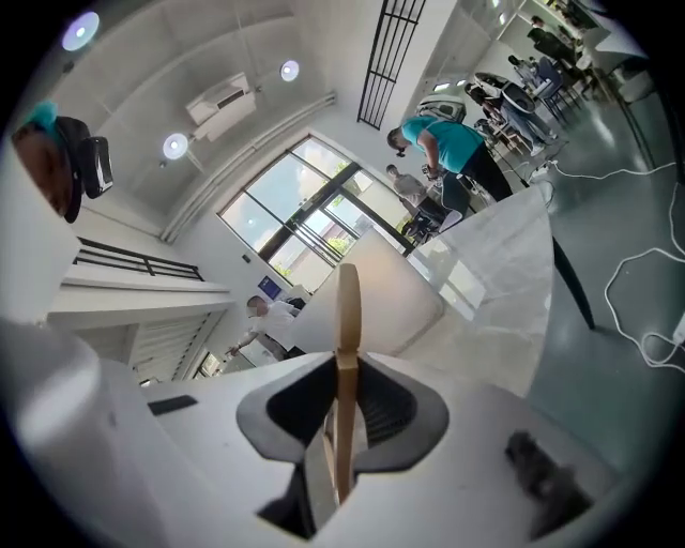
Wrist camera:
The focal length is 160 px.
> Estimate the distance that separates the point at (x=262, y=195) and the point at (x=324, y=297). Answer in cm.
444.8 cm
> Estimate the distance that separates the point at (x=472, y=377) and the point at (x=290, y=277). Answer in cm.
359.2 cm
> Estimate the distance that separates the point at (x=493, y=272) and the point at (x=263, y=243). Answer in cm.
395.6 cm
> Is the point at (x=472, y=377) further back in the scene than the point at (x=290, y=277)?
nope
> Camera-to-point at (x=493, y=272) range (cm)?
24.8 cm
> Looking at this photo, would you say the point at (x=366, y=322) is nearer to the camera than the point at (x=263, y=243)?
yep
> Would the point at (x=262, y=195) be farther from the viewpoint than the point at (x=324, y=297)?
yep
